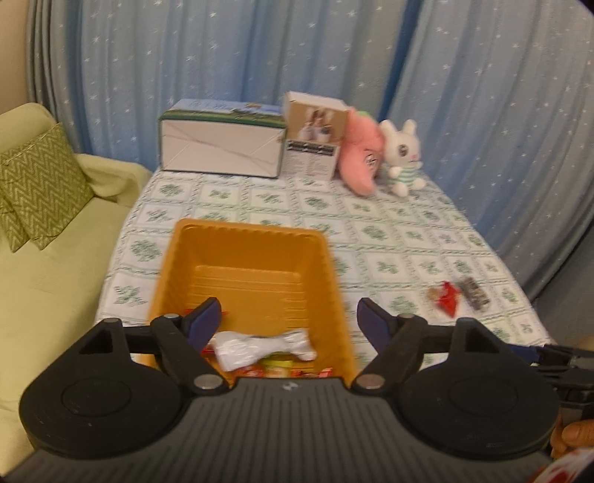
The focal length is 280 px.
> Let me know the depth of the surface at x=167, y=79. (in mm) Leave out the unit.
812
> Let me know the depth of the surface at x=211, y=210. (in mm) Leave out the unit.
501
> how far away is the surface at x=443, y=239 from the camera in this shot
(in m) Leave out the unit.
0.567
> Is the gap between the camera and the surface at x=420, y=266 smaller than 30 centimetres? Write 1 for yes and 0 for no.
0
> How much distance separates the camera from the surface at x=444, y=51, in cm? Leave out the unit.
59.8
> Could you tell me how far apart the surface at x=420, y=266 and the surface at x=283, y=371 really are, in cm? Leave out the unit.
33.7
